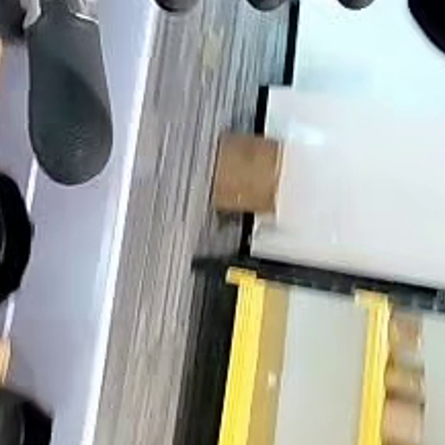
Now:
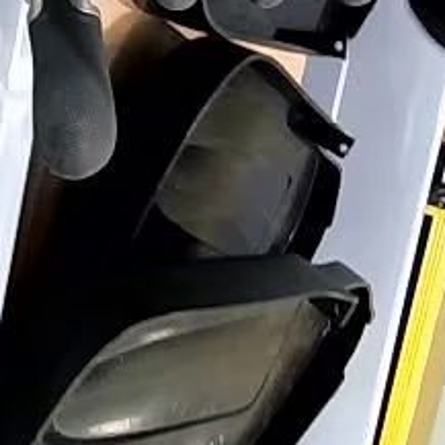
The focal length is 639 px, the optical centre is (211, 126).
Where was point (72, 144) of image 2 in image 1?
moved
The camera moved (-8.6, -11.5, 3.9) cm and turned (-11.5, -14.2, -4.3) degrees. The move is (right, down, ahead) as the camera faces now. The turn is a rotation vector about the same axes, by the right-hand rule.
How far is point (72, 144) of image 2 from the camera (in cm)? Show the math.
Same point in image 1: it moved, so can't triangulate
Depth by eye ≈ 12.2 cm
